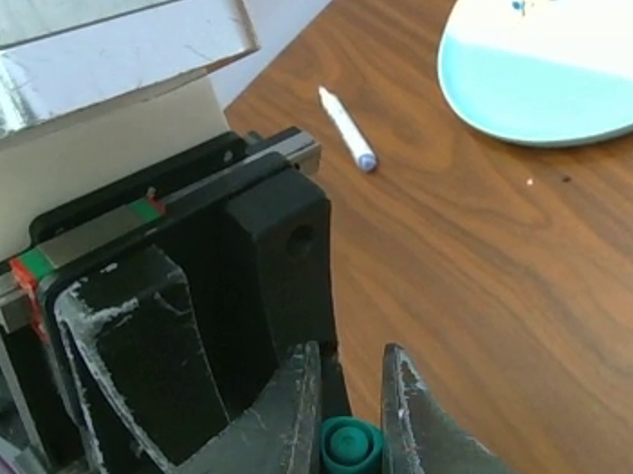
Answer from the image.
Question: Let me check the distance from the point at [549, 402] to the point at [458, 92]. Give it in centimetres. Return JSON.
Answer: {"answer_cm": 21.3}

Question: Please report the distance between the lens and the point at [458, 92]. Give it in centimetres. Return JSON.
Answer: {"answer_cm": 45.3}

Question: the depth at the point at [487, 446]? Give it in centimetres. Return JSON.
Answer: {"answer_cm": 33.4}

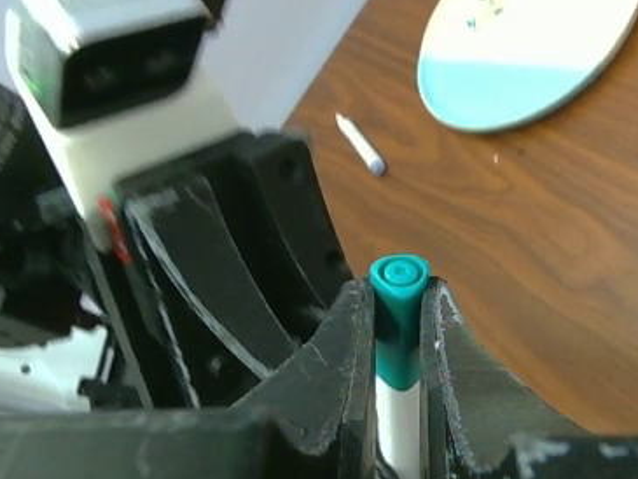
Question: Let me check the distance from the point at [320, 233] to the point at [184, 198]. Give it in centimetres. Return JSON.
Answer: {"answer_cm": 4.4}

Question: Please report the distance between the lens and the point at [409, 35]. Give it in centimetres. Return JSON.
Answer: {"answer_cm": 64.3}

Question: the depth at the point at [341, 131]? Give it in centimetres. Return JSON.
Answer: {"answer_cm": 66.5}

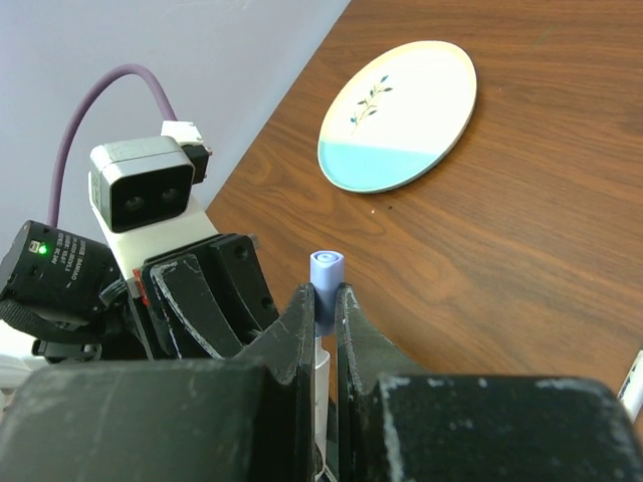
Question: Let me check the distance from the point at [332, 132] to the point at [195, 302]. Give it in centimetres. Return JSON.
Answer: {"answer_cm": 38.0}

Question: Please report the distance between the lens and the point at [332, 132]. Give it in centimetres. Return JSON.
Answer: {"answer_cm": 52.3}

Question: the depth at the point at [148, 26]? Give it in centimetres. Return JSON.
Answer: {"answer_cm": 53.5}

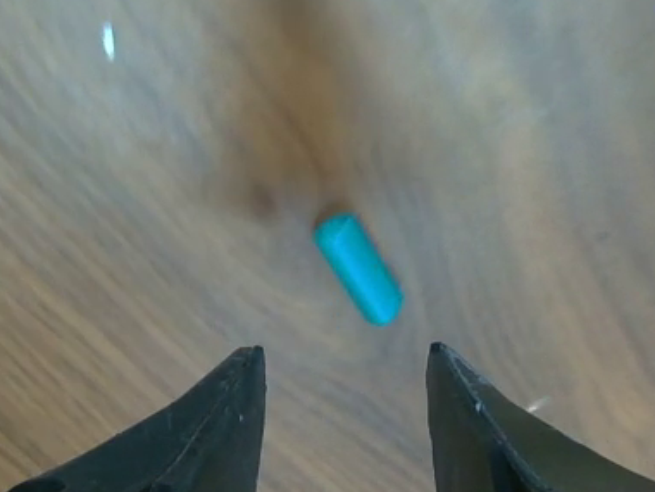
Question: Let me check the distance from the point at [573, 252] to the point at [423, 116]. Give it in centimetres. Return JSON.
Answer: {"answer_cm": 6.1}

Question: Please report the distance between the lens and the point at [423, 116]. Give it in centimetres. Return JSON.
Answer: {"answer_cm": 17.1}

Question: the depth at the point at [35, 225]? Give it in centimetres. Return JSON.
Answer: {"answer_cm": 18.0}

